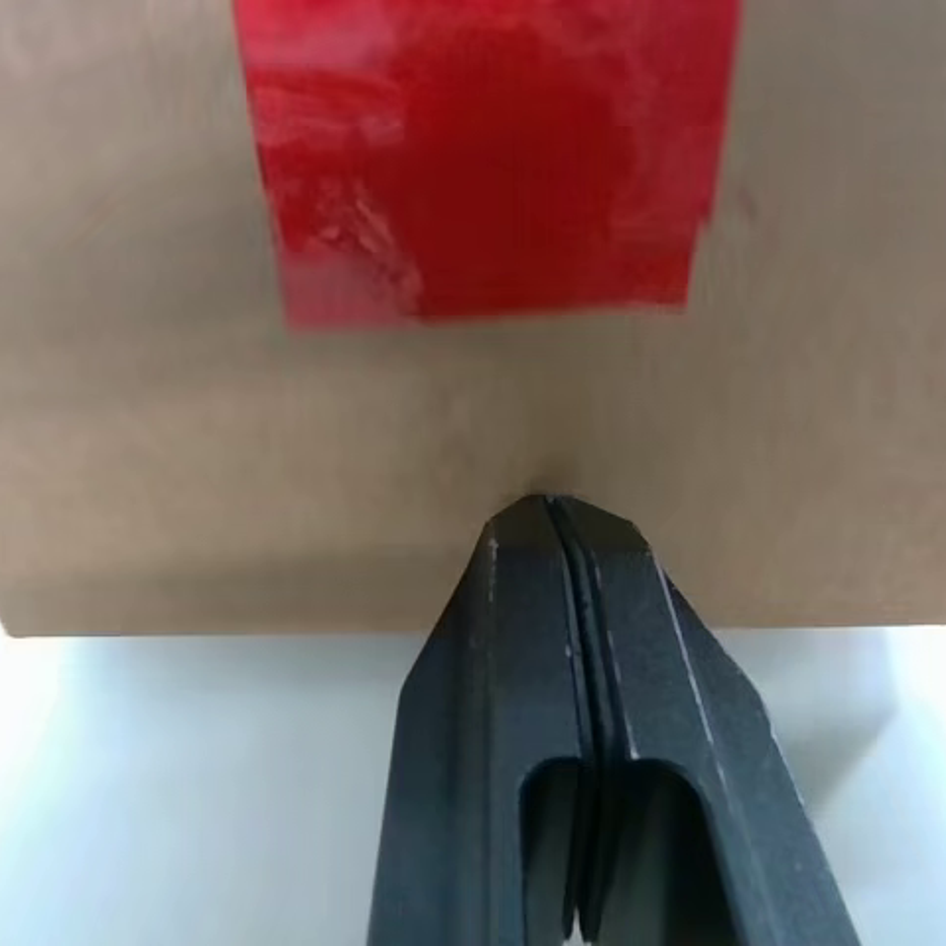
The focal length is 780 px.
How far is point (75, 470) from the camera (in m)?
0.09
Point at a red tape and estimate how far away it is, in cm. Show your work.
Pixel: (489, 166)
Endpoints: (259, 163), (718, 163)
Size in the image = 718 - 259 = 459 px
Physical size ≈ 4.1 cm
Distance from the camera = focal length · physical size / size in the image = 780 · 4.1 / 459 = 7.0 cm
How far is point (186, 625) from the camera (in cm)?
10.6
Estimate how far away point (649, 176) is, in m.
0.07
